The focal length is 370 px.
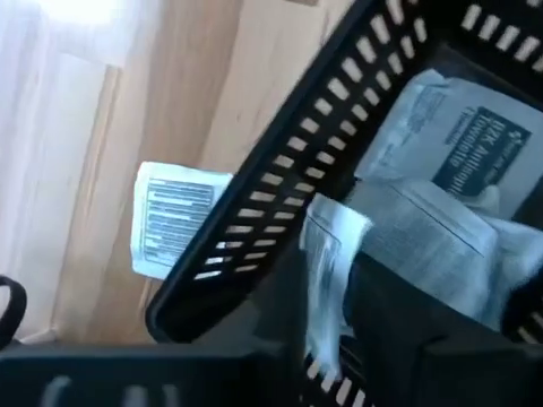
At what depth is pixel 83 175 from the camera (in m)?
0.200

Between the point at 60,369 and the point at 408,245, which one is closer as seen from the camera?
the point at 60,369

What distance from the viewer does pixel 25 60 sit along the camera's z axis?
0.691 ft

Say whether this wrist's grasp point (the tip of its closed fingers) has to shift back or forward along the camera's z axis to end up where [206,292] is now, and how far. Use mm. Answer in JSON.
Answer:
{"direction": "forward", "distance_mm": 26}

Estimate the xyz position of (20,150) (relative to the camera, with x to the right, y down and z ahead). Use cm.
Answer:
(-14.1, -3.0, 21.5)

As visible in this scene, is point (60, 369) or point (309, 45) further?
point (309, 45)

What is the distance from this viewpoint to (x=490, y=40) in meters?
0.119

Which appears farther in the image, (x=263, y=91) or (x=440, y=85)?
(x=263, y=91)

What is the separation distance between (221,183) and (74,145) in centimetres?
9.1

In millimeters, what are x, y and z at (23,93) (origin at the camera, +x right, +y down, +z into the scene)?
(-138, -61, 212)

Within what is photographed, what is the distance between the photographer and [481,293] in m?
0.114

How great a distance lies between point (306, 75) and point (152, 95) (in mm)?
105

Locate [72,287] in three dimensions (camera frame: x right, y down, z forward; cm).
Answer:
(-10.8, 4.6, 20.6)

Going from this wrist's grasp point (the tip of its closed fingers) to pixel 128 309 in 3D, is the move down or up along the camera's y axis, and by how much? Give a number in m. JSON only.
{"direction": "down", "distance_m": 0.034}

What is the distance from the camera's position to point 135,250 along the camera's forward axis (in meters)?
0.188

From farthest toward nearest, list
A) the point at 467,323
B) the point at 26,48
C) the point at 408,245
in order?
the point at 26,48 > the point at 408,245 > the point at 467,323

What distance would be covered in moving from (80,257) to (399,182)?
0.557 ft

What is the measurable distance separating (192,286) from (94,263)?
0.099 metres

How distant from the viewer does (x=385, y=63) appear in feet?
0.393

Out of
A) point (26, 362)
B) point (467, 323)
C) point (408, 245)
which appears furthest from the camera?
point (408, 245)

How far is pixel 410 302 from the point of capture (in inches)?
2.79

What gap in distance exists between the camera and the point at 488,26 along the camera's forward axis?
115mm

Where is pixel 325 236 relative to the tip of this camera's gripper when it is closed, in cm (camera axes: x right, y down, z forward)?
(-0.1, -1.0, 0.1)

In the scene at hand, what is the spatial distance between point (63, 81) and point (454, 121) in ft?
0.636

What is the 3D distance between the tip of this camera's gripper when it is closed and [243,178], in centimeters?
3.8

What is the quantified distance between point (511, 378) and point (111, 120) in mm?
197

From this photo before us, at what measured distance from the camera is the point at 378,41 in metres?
0.109
